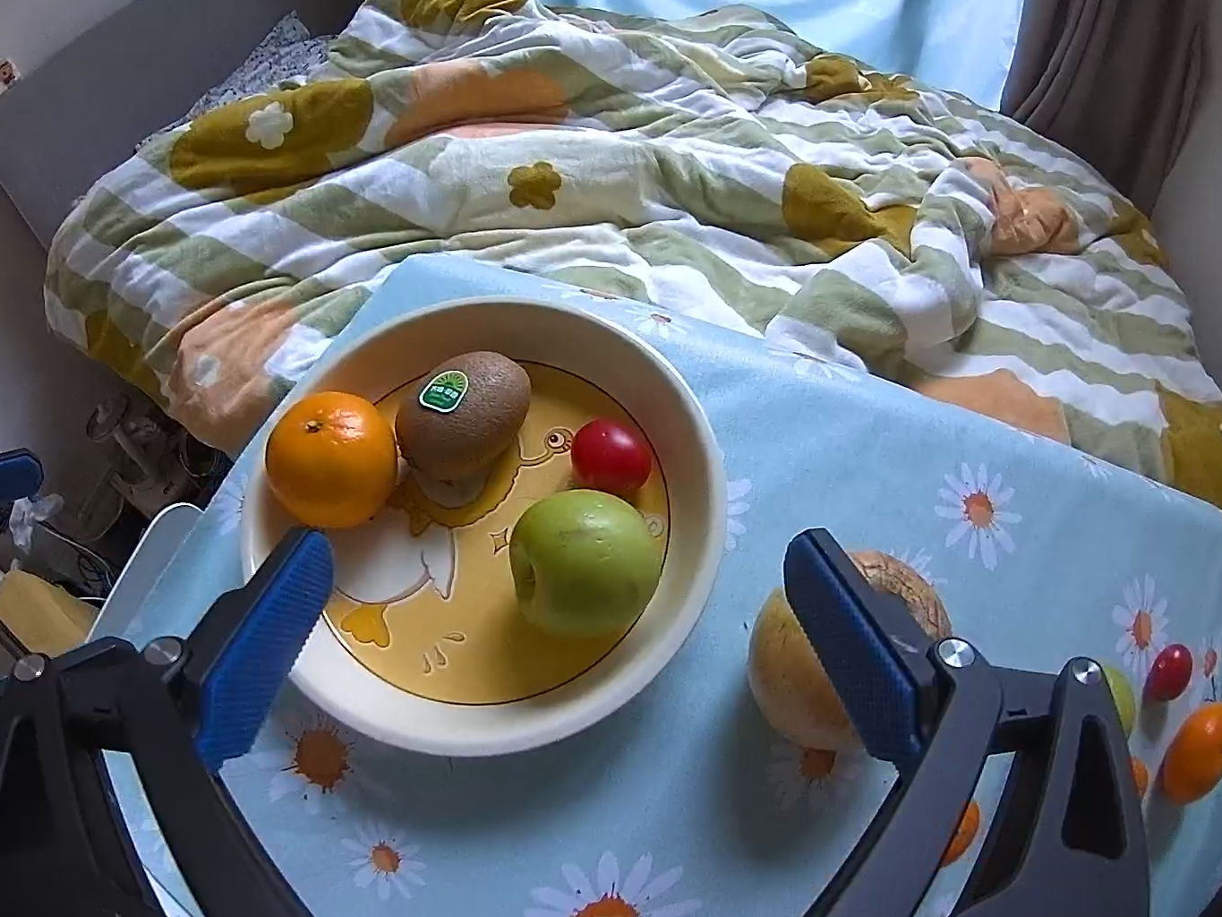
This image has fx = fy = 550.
With x increasing to the right across the image, is the x-coordinate of the yellowish apple at (786, 674) greater than that of the stickered kiwi?
yes
If the red cherry tomato at (611, 457) and the yellowish apple at (786, 674) swapped places, would the red cherry tomato at (611, 457) look bigger to the camera afterward?
yes
Seen from the camera, in which direction would pushing the yellowish apple at (786, 674) sideways first bring it nearer to the stickered kiwi: left or right?
left
Which fits the blank to make this false, closer to or farther from: 'the yellowish apple at (786, 674) is ___ the camera than the stickered kiwi'?
farther from
If fog creeps into the image from the bottom edge, which of the yellowish apple at (786, 674) or the stickered kiwi is swallowed first?
the yellowish apple
